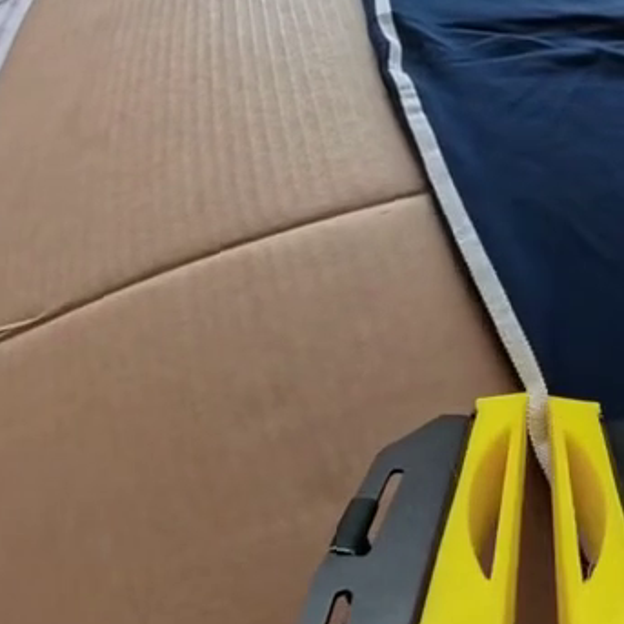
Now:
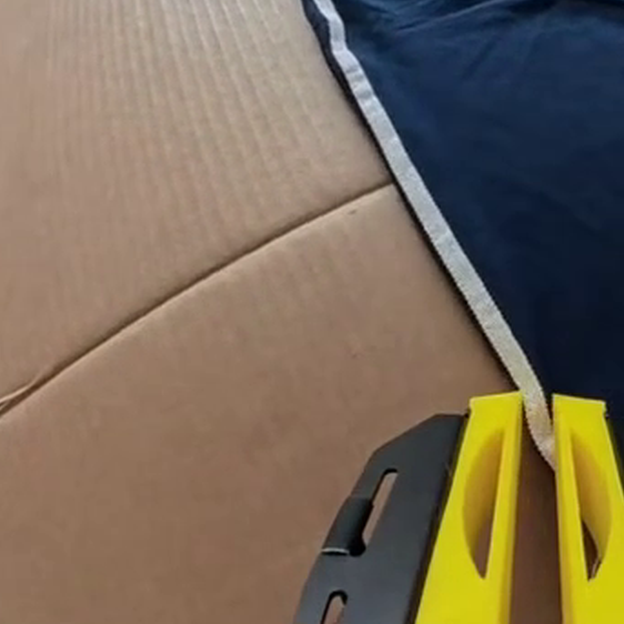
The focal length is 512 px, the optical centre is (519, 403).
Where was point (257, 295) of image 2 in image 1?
[280, 271]
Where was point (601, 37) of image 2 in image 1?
out of view
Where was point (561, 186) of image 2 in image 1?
[582, 219]
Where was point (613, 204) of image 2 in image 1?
out of view
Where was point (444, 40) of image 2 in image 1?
[492, 78]
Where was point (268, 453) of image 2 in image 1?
[261, 421]
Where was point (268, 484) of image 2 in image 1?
[255, 452]
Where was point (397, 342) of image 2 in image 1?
[408, 335]
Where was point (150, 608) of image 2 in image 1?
[105, 560]
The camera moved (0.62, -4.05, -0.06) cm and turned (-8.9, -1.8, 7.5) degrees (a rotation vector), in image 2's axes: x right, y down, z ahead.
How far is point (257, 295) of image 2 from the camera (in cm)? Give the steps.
In image 1: (280, 271)
Lens distortion: too large to triangulate
Depth by eye ~ 27.3 cm
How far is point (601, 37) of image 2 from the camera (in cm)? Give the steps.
In image 1: out of view, so can't triangulate
Depth by eye ~ 32.4 cm
